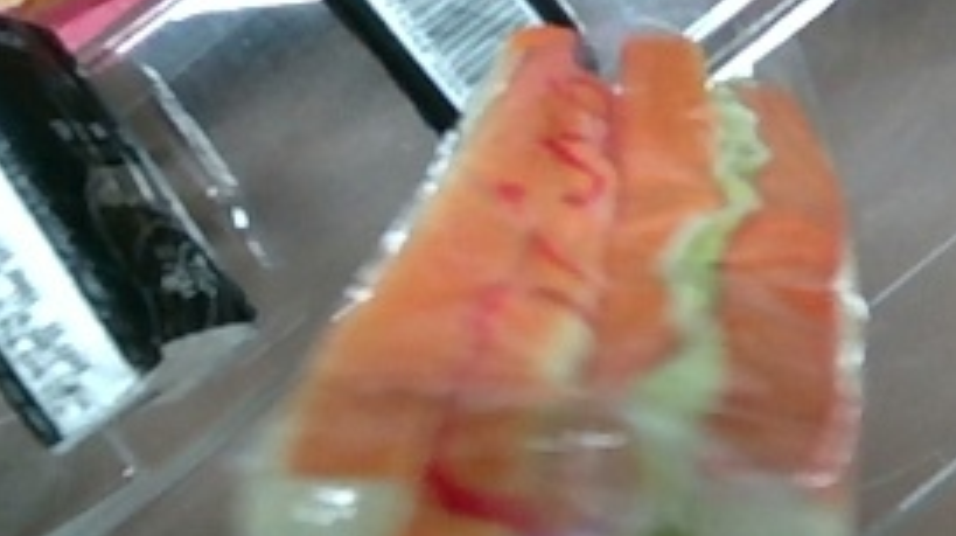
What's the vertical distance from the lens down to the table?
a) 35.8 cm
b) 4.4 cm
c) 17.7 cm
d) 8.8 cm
a) 35.8 cm
